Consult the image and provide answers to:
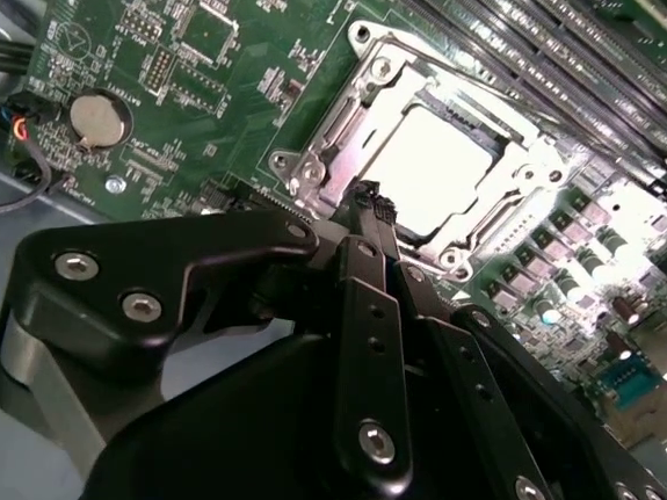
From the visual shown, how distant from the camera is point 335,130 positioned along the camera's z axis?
16.9cm

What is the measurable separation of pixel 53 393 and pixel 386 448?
5.1cm

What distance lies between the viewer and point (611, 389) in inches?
9.27

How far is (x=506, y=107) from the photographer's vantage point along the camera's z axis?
0.169 metres

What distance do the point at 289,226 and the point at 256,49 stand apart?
0.274ft

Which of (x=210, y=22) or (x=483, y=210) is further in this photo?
(x=483, y=210)

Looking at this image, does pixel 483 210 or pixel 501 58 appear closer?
pixel 501 58

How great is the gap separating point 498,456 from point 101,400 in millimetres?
59

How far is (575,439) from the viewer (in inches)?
3.43

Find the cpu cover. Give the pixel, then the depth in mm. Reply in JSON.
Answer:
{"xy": [320, 130], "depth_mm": 171}

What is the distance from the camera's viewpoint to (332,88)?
0.167 m

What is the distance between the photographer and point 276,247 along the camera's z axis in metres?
0.102

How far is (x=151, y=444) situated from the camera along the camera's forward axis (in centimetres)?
5.8

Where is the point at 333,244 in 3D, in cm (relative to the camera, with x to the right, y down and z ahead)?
(0.0, -0.2, 12.5)

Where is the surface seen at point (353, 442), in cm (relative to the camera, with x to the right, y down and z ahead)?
(0.3, 2.6, 6.2)

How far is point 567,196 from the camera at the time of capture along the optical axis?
0.616 feet

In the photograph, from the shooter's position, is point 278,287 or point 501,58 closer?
point 278,287

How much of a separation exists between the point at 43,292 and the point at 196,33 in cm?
12.4
